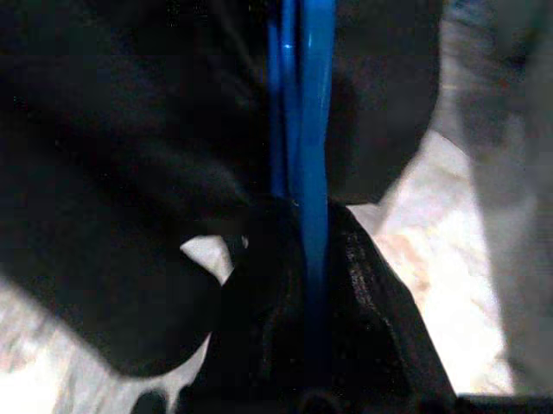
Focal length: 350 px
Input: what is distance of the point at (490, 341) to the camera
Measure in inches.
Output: 25.4
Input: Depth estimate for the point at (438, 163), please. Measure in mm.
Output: 837
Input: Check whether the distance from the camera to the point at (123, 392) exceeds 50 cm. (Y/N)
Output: Y
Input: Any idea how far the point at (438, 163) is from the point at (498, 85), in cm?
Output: 27.6
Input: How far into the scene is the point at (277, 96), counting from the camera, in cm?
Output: 9.3
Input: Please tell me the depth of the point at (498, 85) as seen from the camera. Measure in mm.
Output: 891
